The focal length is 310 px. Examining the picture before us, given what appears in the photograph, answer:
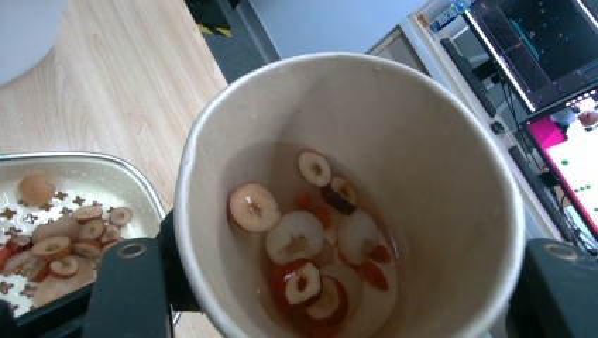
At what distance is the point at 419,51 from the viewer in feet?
4.12

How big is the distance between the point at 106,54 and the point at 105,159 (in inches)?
10.38

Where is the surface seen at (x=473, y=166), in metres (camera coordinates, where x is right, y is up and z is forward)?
(0.046, 0.001, 0.080)

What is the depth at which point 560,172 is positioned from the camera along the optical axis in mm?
1385

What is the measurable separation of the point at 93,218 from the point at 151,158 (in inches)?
7.23

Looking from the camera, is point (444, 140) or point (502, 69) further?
point (502, 69)

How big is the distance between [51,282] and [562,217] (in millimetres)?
1692

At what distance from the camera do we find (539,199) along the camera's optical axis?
125.7 centimetres

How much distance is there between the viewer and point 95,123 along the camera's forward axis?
353 millimetres

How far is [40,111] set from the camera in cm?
32.1

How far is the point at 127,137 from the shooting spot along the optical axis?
372mm

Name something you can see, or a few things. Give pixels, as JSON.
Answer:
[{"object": "paper cup", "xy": [353, 190]}]

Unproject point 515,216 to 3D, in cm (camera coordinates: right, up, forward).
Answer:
(4.8, -1.0, 6.7)

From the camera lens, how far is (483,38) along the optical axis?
1.47 meters

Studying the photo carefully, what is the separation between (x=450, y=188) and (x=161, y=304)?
0.256ft

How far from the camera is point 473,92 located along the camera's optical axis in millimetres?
1388

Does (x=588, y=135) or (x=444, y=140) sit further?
(x=588, y=135)

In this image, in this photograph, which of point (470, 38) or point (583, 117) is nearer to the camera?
point (583, 117)
